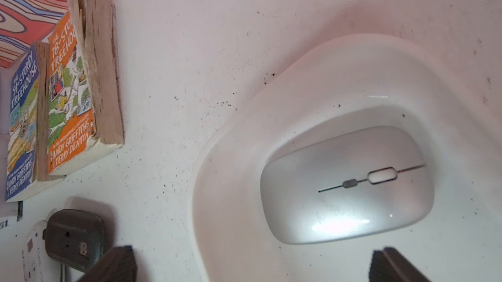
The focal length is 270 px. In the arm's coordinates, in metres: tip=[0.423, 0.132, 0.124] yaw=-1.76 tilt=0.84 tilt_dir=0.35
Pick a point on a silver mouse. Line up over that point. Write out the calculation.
Silver mouse: pixel (345, 190)
Going straight down, the gripper lands at: (332, 225)
Error right in the image: about 0.009 m
Error up in the image: about 0.021 m
Image right, in the arm's axes = (cos(yaw), sin(yaw)) = (cos(-1.76), sin(-1.76)) = (-0.188, -0.982)
Image up, in the arm's axes = (-sin(yaw), cos(yaw)) = (0.982, -0.188)
Move = error right * image right + error up * image up = 0.009 * (-0.188, -0.982) + 0.021 * (0.982, -0.188) = (0.019, -0.013) m
Target = tip + move = (0.423, 0.132) + (0.019, -0.013) = (0.442, 0.119) m
Distance to move = sqrt(0.019^2 + (-0.013)^2) = 0.023 m
Lined up before the move (within 0.02 m)? 0.023 >= 0.02, so no
